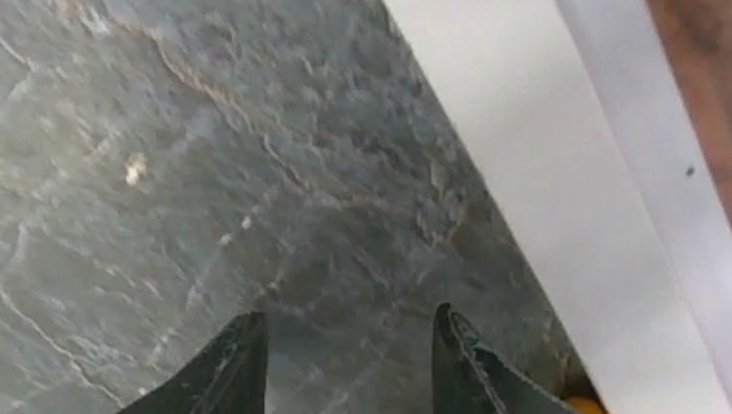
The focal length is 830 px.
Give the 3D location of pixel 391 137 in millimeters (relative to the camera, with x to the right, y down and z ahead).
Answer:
(4, -12, 139)

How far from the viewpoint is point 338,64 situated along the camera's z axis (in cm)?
13.3

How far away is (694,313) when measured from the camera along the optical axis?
15.4cm

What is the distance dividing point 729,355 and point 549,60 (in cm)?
7.6

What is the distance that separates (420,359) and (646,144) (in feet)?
0.19

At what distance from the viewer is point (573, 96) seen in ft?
0.43

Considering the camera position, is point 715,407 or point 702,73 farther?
point 715,407

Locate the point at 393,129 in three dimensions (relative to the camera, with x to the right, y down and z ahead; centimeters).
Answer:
(0.5, -1.3, 13.9)

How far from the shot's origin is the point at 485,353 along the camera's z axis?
119mm

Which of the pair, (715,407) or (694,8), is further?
(715,407)

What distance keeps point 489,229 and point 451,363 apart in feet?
0.12

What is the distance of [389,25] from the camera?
13.1 cm

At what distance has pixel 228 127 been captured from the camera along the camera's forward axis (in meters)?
0.14

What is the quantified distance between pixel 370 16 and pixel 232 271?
1.98 inches

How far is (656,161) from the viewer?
0.14 meters

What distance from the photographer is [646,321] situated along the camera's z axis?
0.497ft

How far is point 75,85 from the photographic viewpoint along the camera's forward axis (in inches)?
5.08

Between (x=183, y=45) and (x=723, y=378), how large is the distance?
0.12 metres

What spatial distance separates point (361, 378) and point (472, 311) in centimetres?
2.5

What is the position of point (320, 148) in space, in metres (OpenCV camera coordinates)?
(-0.008, -0.010, 0.138)

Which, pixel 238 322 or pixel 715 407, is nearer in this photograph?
pixel 238 322
